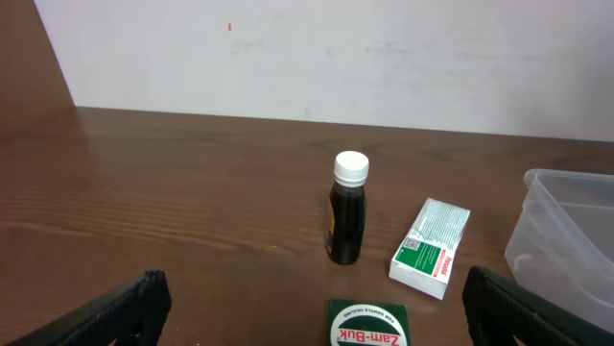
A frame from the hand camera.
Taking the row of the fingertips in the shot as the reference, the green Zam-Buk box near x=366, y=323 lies below it.
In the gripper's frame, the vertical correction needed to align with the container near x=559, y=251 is 10.0cm down.
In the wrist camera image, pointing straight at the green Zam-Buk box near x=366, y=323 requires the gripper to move down.
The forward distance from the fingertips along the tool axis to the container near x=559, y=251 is 13.4cm.
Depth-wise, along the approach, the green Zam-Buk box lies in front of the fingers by 9.1cm.
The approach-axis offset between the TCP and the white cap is 17.3cm.
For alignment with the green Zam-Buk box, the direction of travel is right.
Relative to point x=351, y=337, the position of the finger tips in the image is higher.
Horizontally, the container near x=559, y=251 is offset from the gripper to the right.
